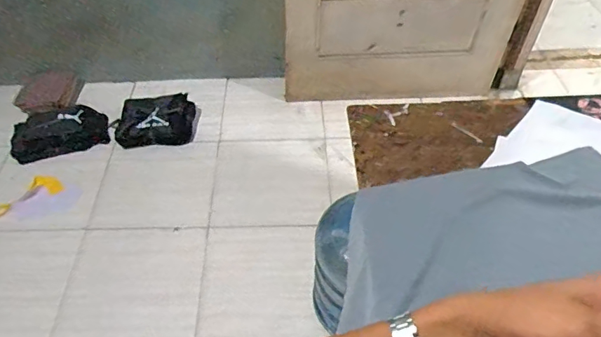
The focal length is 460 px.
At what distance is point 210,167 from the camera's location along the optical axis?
1.509 meters

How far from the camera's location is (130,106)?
1579 millimetres

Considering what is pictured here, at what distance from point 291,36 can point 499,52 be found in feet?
2.329

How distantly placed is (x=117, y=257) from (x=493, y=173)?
103.4 centimetres

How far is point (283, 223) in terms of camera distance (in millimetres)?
1447

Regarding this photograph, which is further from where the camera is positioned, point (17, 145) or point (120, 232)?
point (17, 145)

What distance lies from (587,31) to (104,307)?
2.244m

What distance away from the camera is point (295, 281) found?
1293 millimetres

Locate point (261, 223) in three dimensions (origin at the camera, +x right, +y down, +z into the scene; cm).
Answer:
(-12.2, 17.2, 144.7)

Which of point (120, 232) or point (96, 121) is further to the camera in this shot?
point (96, 121)

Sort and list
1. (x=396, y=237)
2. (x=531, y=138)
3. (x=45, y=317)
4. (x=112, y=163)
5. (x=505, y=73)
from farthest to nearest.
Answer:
(x=505, y=73) → (x=112, y=163) → (x=45, y=317) → (x=531, y=138) → (x=396, y=237)

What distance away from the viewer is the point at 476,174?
0.715m

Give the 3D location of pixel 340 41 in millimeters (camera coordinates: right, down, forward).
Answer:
(134, -431, 1591)

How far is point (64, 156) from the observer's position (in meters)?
1.634

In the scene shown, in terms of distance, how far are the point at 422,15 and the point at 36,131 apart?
4.445 feet

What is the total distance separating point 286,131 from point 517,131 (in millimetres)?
938

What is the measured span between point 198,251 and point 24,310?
52.1cm

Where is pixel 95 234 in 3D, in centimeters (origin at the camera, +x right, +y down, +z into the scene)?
(-61.9, 19.9, 135.2)

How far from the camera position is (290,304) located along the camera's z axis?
4.111 feet

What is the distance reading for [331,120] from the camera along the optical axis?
1.651 m

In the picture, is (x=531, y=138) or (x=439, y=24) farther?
(x=439, y=24)

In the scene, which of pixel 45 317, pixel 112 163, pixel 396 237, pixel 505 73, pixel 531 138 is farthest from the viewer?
pixel 505 73

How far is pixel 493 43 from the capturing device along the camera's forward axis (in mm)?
1592
